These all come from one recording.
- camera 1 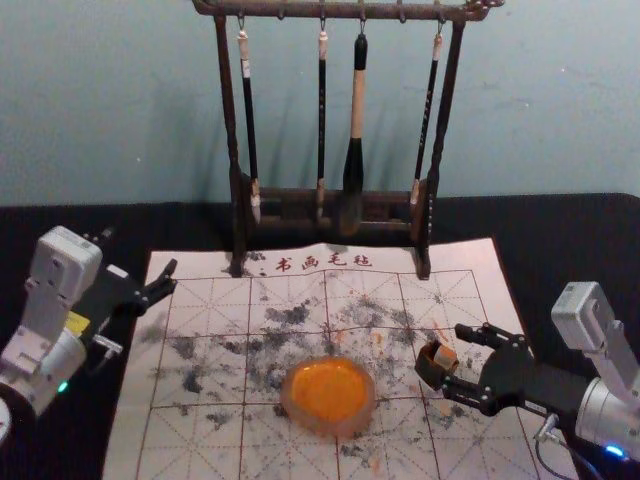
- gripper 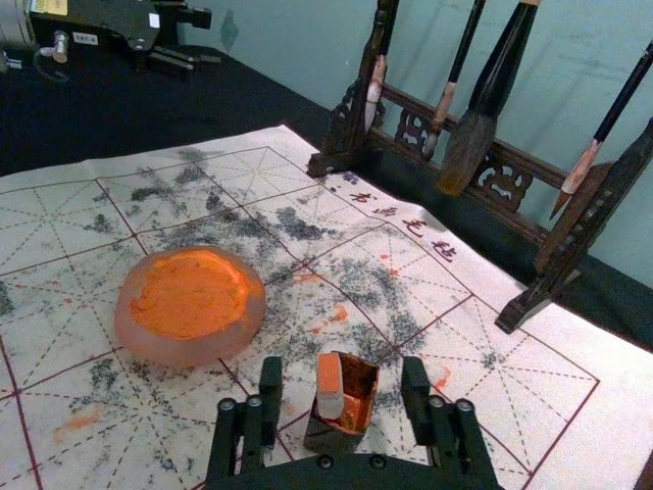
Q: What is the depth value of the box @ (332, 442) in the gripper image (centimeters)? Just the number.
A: 19.3
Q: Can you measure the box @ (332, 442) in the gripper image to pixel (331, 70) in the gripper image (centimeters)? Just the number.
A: 53.9
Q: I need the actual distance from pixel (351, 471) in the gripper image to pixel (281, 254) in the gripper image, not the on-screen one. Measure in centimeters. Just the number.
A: 24.4
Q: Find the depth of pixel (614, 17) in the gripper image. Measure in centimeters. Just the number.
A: 33.8
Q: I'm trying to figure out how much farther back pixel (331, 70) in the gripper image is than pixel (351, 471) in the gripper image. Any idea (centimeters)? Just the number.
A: 50.2
